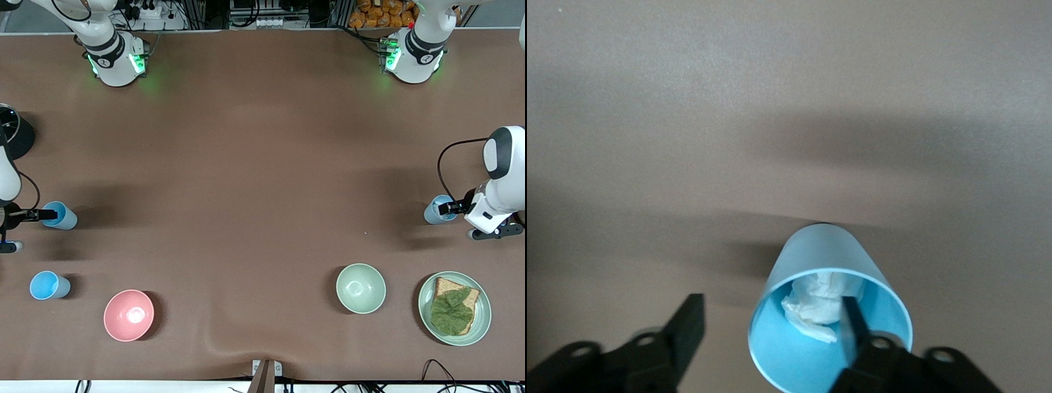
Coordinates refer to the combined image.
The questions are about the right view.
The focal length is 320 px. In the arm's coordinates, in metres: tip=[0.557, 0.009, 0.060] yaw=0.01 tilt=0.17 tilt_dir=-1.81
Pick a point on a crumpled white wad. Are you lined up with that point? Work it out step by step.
Crumpled white wad: pixel (814, 305)
Going straight down, the gripper lands at: (777, 290)
Gap right in the picture ≈ 0.022 m
Gap up in the picture ≈ -0.005 m
Picture right, in the arm's axes = (cos(yaw), sin(yaw)) = (cos(0.01), sin(0.01)) = (1.000, 0.010)
Picture up, in the arm's axes = (-sin(yaw), cos(yaw)) = (-0.010, 1.000)
Move = gap right × picture right + gap up × picture up = 0.022 × (1.000, 0.010) + (-0.005) × (-0.010, 1.000) = (0.022, -0.005) m
Goal = tip + move = (0.557, 0.009) + (0.022, -0.005) = (0.579, 0.004) m
Distance to move = √(0.022² + (-0.005)²) = 0.023 m
Lined up (within 0.02 m)? 0.023 ≥ 0.02, so no
